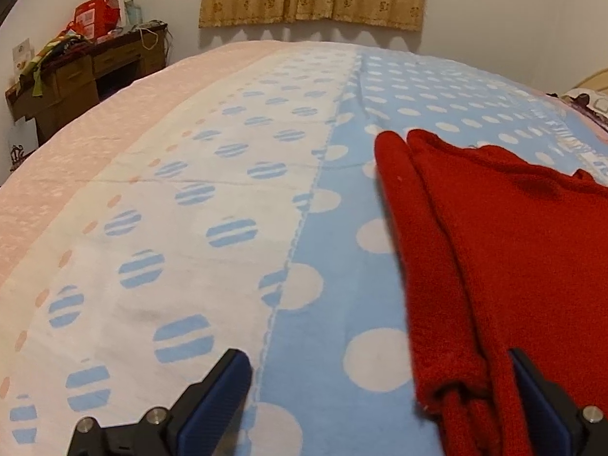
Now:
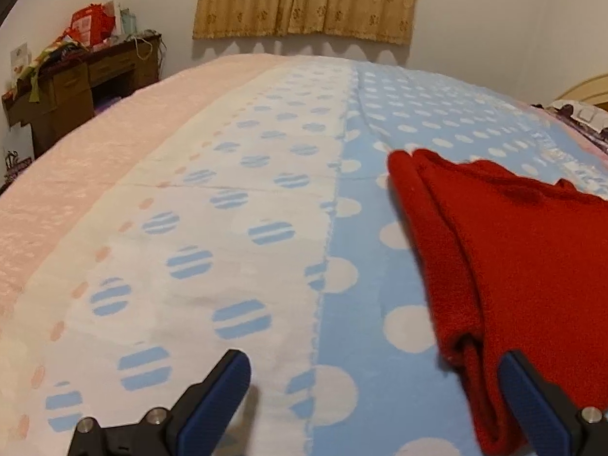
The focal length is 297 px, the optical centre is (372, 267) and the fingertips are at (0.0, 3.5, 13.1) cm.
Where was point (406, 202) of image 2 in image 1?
[392, 194]
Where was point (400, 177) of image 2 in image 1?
[387, 164]
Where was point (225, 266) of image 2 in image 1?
[175, 274]
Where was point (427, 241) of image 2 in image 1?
[409, 244]
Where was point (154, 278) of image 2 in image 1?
[106, 287]
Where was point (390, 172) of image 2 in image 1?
[376, 157]
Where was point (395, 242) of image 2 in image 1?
[376, 244]
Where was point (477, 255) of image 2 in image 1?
[475, 258]
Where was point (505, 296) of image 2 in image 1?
[506, 307]
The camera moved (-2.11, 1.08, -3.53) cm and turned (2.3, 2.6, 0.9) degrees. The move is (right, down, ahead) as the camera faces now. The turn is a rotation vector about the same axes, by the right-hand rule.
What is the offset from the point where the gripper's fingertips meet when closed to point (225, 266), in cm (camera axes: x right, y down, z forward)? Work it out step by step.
Match in image 1: (175, 274)
Lens distortion: too large to triangulate
Depth ≈ 15.9 cm
Right of the camera ≈ -8.7 cm
Down from the camera ≈ -0.1 cm
From the fingertips = (right, down, depth) − fingertips = (-8.7, -0.1, 15.9) − (0.0, 3.5, 13.1) = (-8.7, -3.6, 2.8) cm
If I closed now, would that point be between the fingertips? no
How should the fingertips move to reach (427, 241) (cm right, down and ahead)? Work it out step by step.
Match in image 1: (409, 244)
Lens distortion: small
Without the rotation = (409, 244) rotated by (-2.3, -2.6, -0.9) degrees = (395, 256)
Disparity in x = 395 − 427 = -32 px
Pixels from centre = 395 − 372 = 23 px
Depth = (focal length × move right − pixels from centre × move ahead) / disparity = (297 × (-2.11) − 23 × (-3.53)) / (-32) = (-626.67 − (-81.19)) / (-32) = -545.48 / (-32) = 17.0 cm
Right of the camera = (x − centre x) × depth / focal length = (427 − 372) × 17.0 / 297 = 3.1 cm
Down from the camera = (y − centre y) × depth / focal length = (241 − 267) × 17.0 / 297 = -1.5 cm
From the fingertips = (right, down, depth) − fingertips = (3.1, -1.5, 17.0) − (0.0, 3.5, 13.1) = (3.1, -5.0, 3.9) cm
If I closed now, would that point be between the fingertips? no
